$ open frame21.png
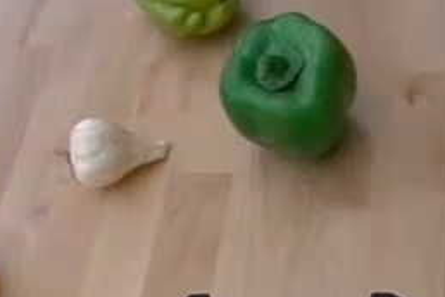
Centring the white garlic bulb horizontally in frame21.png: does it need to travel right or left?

right

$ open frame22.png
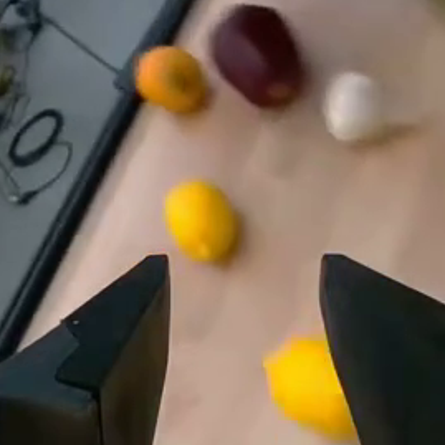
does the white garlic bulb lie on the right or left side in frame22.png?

right

